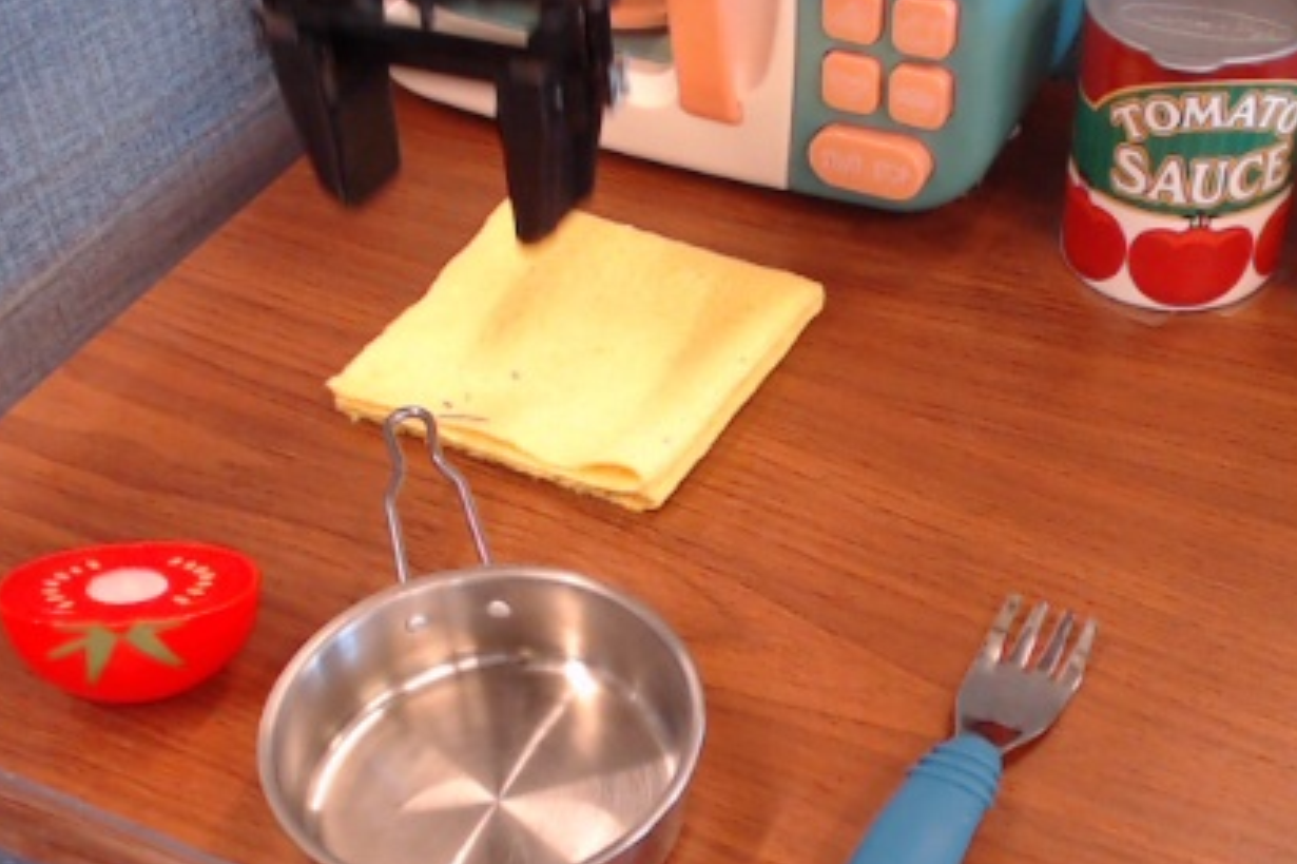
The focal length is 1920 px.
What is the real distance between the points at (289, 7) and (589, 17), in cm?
8.3
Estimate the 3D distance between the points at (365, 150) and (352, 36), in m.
0.035
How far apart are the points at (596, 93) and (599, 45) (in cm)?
1.1
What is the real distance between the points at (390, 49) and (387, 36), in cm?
0.3
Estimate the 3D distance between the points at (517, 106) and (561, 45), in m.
0.017
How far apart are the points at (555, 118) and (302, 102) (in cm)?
7.2
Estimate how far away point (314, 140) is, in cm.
48.9
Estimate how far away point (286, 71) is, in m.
0.477
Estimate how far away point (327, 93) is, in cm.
48.0
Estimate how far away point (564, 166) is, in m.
0.485
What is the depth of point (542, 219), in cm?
47.6
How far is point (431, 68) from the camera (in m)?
0.470
